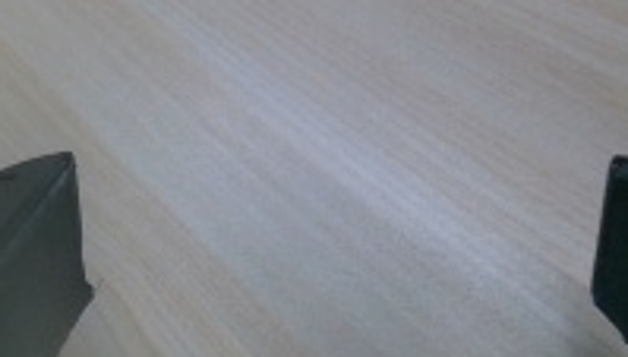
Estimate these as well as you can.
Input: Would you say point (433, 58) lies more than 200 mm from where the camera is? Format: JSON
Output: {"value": false}
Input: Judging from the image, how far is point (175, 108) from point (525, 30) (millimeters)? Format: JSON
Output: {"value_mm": 83}
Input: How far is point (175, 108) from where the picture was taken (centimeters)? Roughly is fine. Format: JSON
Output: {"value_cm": 17}
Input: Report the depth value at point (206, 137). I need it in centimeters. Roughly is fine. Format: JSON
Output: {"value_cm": 16}
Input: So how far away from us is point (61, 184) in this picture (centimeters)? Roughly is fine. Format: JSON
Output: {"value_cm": 9}
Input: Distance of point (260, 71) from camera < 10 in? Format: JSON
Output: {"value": true}
